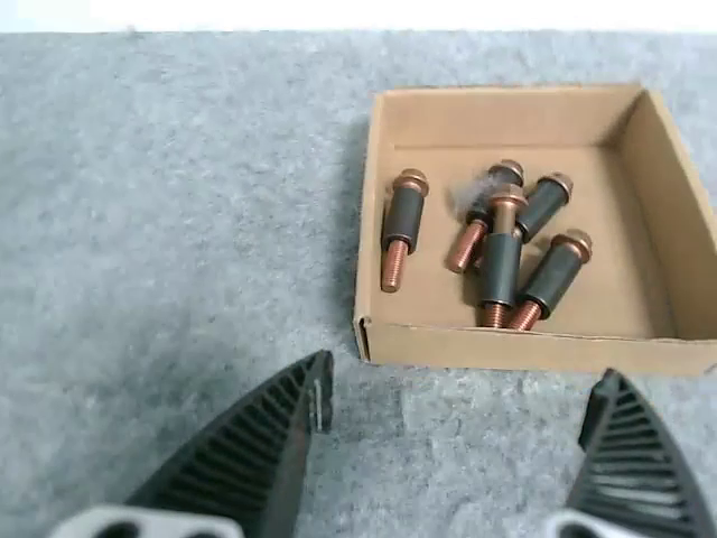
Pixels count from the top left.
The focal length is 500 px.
The range from the camera to the box at (504, 346) is 212 millimeters.
Of the spot at pixel (697, 316) and the spot at pixel (431, 191), the one in front from the camera's view is the spot at pixel (697, 316).
The range from the camera to the spot at pixel (436, 34) is 400 millimeters.
From where the picture was taken, the spot at pixel (165, 177) is about 320 millimeters away.
The estimated depth of the spot at pixel (510, 226) from the camera is 250 millimeters.
The direct distance between the box at (504, 346) and the spot at pixel (510, 226) works out to 67 millimeters.
The camera sees the spot at pixel (230, 84) at a depth of 376 millimeters.
